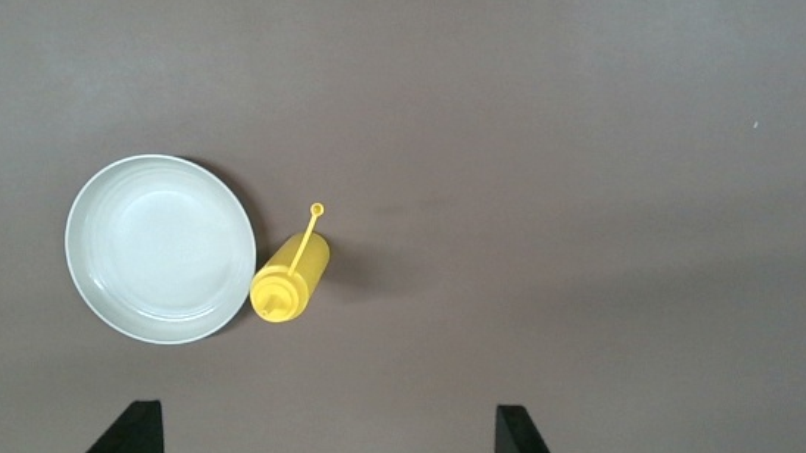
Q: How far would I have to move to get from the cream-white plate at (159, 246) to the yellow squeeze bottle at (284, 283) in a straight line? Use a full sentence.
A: The cream-white plate at (159, 246) and the yellow squeeze bottle at (284, 283) are 8.6 inches apart.
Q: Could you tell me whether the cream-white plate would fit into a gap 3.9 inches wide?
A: no
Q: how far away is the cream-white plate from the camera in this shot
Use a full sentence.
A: The scene depth at the cream-white plate is 23.3 inches.
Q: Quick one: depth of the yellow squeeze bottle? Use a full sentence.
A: The yellow squeeze bottle lies at roughly 17.3 inches from the camera.
